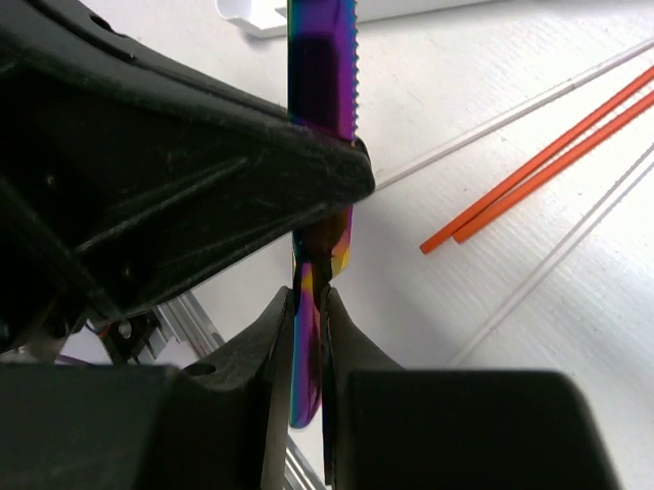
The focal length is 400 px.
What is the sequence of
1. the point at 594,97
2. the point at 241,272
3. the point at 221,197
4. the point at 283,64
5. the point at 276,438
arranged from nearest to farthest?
the point at 276,438 < the point at 221,197 < the point at 594,97 < the point at 283,64 < the point at 241,272

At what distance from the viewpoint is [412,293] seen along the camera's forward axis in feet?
0.857

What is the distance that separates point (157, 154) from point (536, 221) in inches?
7.90

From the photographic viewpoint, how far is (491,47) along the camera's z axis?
228 mm

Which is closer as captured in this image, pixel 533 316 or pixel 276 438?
pixel 276 438

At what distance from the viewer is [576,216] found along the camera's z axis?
0.688ft

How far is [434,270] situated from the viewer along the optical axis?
252 millimetres

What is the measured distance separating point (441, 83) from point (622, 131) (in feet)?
0.327

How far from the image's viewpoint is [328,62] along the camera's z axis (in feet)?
0.352

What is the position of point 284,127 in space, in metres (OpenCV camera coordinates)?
(-0.011, -0.032, 0.103)

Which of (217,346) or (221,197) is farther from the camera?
(217,346)

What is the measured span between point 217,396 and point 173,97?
7.2cm

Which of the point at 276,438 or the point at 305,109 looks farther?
the point at 305,109

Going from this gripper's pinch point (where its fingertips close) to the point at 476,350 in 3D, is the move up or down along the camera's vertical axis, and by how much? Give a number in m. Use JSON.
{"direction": "down", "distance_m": 0.044}

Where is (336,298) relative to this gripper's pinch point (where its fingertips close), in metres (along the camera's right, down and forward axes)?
(0.009, -0.001, -0.021)

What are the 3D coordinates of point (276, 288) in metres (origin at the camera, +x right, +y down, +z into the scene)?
(-0.041, 0.030, 0.322)

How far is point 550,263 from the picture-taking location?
0.713 ft

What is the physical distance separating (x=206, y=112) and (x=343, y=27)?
0.144 feet

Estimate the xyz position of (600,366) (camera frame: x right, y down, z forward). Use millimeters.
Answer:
(143, 61, 208)

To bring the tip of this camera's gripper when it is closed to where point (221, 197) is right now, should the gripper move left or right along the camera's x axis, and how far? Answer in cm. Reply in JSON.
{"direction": "left", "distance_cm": 2.1}

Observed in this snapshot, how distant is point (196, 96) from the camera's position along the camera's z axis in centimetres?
9.5

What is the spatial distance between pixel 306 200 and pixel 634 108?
18.3 centimetres

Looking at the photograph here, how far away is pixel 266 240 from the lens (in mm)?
113

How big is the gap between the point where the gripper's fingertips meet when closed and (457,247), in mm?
129

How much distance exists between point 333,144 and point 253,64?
0.830 feet

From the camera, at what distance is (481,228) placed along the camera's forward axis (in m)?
0.234

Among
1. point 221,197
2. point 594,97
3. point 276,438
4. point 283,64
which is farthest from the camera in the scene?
point 283,64
